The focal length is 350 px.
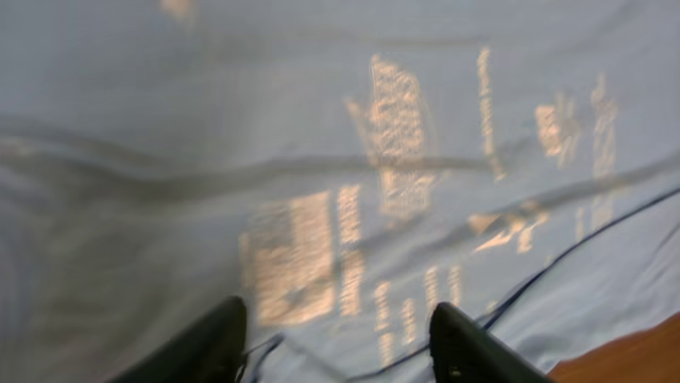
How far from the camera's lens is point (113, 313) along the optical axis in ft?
0.639

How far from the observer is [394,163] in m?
0.241

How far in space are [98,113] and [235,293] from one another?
5.01 inches

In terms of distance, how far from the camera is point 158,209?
7.75 inches

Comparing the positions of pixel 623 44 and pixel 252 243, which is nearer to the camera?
pixel 252 243

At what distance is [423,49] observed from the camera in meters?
0.240

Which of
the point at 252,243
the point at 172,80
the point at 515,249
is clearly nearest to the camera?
the point at 172,80

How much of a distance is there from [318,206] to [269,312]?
7.5cm

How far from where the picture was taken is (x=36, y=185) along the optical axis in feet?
0.582

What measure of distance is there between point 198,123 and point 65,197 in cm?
7.9

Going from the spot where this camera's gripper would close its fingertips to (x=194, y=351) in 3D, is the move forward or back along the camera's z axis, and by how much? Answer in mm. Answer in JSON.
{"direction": "back", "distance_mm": 32}

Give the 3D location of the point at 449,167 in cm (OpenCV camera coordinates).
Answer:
(8.0, -1.9, 25.6)

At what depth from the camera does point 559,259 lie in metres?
0.300

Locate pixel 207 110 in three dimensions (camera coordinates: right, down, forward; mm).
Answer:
(-78, -48, 200)

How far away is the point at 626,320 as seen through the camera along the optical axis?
338mm

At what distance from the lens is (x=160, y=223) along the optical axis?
0.198m

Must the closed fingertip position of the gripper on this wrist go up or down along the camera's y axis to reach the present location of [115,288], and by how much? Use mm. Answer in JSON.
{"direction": "down", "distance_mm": 21}

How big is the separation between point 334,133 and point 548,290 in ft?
0.776

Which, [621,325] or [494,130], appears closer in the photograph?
[494,130]

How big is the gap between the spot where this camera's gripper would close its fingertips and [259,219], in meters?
0.132

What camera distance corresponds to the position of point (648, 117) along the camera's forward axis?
318 mm

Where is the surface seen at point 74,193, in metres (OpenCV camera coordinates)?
(-0.143, 0.000, 0.183)

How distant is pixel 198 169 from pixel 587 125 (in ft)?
1.028

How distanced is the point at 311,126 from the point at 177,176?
0.085m

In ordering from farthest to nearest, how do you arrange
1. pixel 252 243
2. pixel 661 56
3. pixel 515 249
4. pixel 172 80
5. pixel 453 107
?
1. pixel 661 56
2. pixel 515 249
3. pixel 453 107
4. pixel 252 243
5. pixel 172 80

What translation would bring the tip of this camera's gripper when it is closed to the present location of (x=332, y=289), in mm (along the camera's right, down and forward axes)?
(-6, 32, 140)
